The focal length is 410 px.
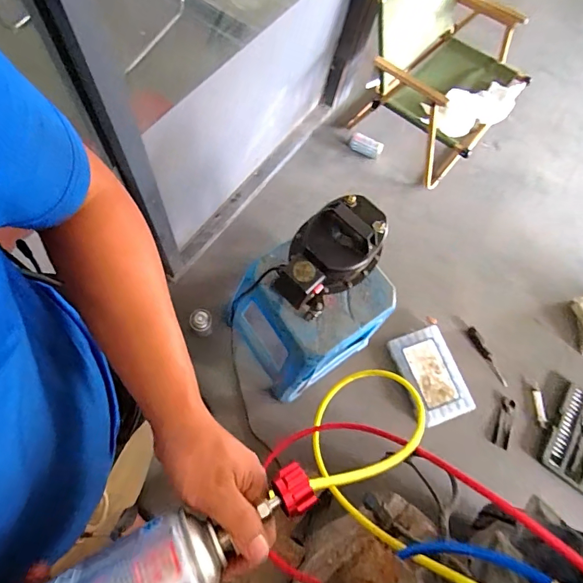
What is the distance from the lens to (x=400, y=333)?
1.427 metres

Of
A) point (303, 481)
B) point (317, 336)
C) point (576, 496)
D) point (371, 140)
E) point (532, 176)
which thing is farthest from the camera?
point (532, 176)

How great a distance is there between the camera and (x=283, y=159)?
5.132 ft

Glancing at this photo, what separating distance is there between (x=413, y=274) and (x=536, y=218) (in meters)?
0.646

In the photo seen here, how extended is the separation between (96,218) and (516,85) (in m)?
1.723

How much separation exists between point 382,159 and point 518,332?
0.836 meters

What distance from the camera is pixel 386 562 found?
1.644 feet

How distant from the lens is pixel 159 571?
265 mm

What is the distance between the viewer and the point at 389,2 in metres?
1.181

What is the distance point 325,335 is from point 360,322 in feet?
0.292

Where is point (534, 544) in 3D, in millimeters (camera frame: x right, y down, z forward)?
(307, 316, 573)

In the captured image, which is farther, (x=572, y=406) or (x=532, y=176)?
(x=532, y=176)

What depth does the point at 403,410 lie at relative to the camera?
136.5 cm

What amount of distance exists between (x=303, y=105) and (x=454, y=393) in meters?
1.131

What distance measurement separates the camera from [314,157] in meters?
1.594

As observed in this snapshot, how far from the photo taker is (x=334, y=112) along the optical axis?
1.608 m

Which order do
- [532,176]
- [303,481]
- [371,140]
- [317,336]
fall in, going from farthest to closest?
[532,176] > [371,140] > [317,336] > [303,481]

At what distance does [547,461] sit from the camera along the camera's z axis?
138.7 cm

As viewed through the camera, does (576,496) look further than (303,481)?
Yes

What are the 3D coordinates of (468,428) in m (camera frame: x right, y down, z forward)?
(0.572, 0.434, 1.412)

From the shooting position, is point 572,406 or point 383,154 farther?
point 383,154

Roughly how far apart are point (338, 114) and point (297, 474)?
1.542 meters

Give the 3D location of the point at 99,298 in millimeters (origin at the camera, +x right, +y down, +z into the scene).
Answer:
(-162, 4, 335)
